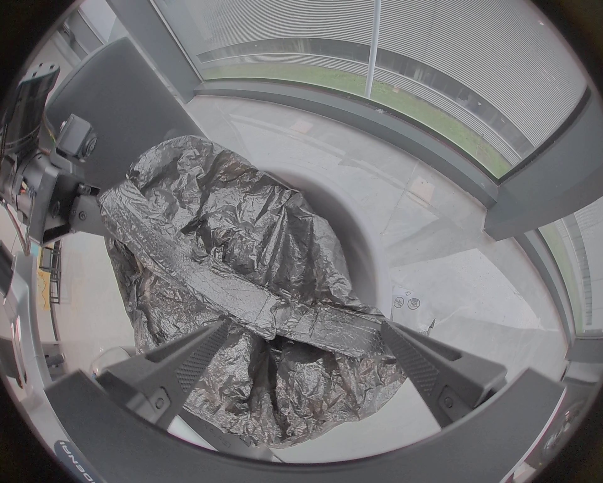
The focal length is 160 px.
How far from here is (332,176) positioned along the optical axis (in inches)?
15.29

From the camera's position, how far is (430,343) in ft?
0.182
